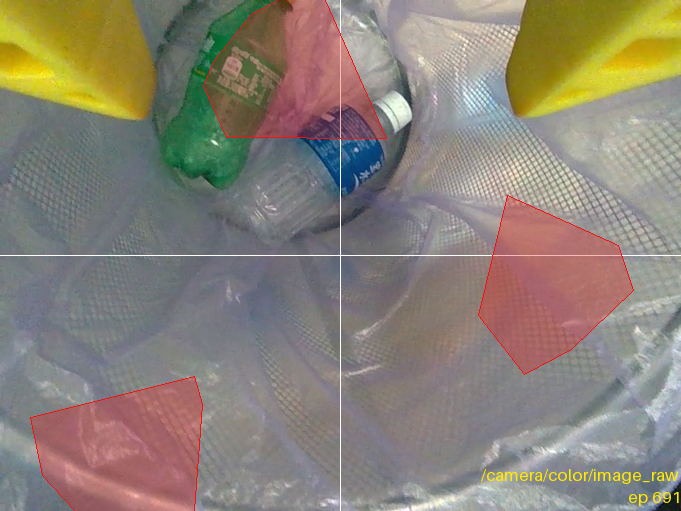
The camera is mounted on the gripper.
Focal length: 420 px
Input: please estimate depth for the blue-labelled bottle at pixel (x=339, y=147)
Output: 31.7 centimeters
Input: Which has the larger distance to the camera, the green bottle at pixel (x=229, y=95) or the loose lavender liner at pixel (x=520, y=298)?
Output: the green bottle
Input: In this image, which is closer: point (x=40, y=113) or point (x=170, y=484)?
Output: point (x=170, y=484)
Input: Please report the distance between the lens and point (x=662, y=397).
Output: 13.9 centimeters
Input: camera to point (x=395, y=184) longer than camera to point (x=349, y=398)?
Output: yes
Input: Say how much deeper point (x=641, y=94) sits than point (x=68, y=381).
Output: 4.3 centimeters
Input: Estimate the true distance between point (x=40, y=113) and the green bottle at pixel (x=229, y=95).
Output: 14.1 centimeters
